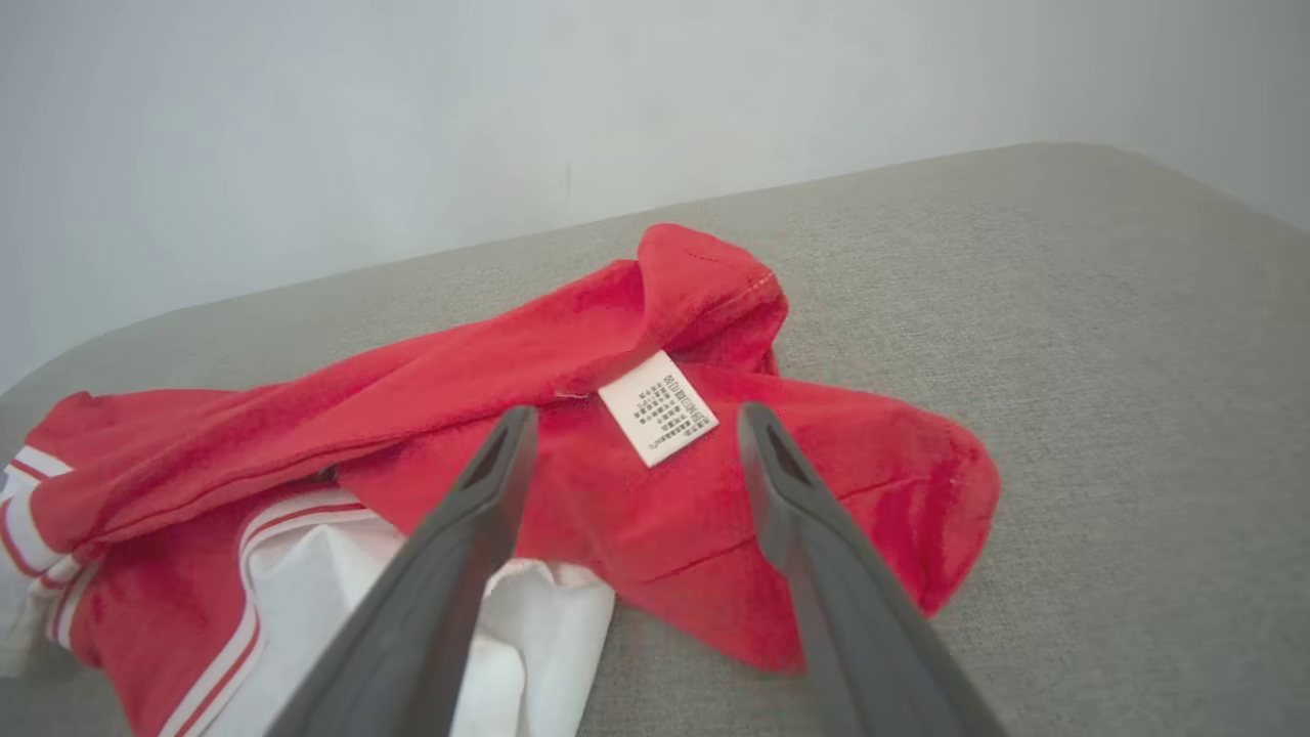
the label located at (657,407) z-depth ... 16.6 centimeters
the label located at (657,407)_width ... 2.7 centimeters
